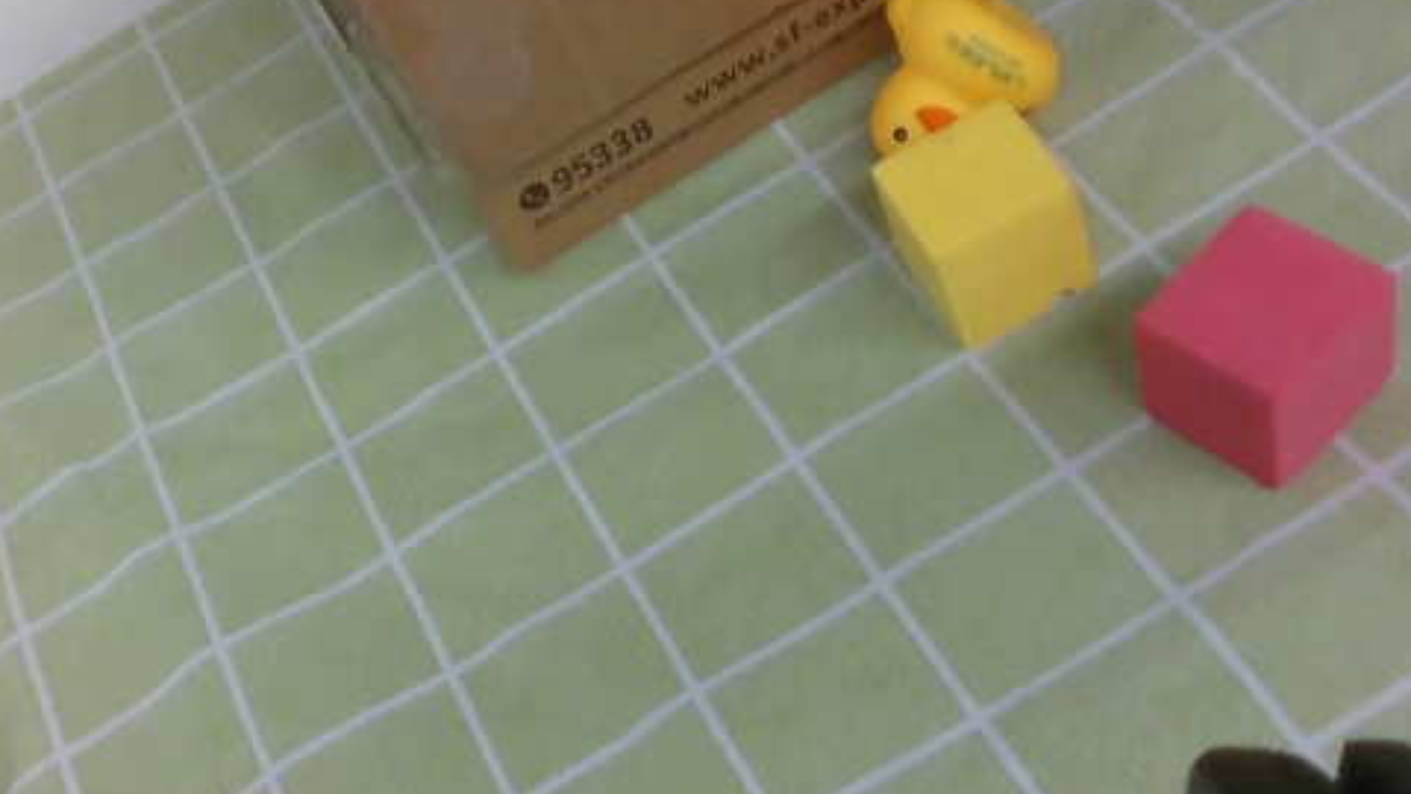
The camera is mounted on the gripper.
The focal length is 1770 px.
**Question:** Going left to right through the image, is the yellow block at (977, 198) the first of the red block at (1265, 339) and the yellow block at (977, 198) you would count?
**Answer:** Yes.

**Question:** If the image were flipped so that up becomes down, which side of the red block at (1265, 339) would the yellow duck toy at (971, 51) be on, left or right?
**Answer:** Left.

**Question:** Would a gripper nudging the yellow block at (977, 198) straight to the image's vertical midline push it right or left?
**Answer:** Left.

